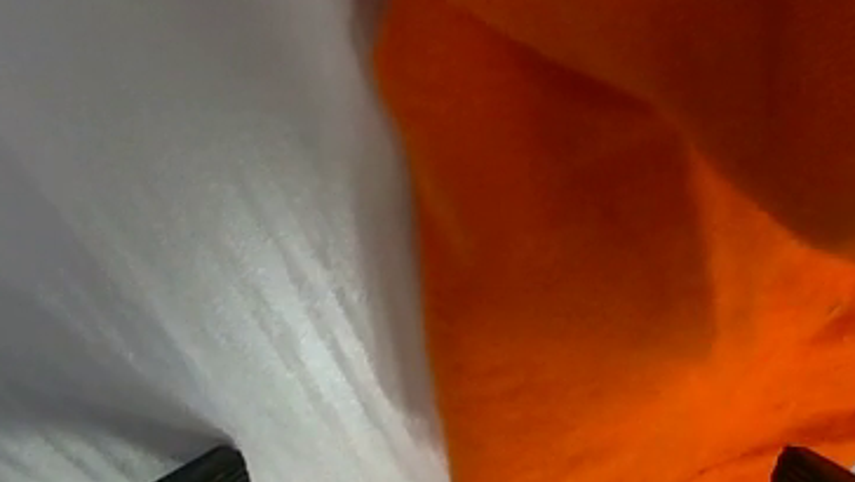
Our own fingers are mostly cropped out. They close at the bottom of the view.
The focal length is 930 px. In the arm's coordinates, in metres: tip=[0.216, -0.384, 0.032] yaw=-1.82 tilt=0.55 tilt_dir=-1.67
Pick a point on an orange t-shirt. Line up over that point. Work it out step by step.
Orange t-shirt: pixel (736, 48)
Spot straight below the gripper: (500, 454)
Offset right in the image ≈ 0.013 m
Offset up in the image ≈ 0.079 m
Image right, in the arm's axes = (cos(yaw), sin(yaw)) = (cos(-1.82), sin(-1.82)) = (-0.247, -0.969)
Image up, in the arm's axes = (-sin(yaw), cos(yaw)) = (0.969, -0.247)
Move = offset right * image right + offset up * image up = 0.013 * (-0.247, -0.969) + 0.079 * (0.969, -0.247) = (0.073, -0.032) m
New position = tip + move = (0.216, -0.384) + (0.073, -0.032) = (0.289, -0.416) m
Length of the move = sqrt(0.073^2 + (-0.032)^2) = 0.080 m
Lined up already (within 0.02 m)? 0.080 >= 0.02, so no
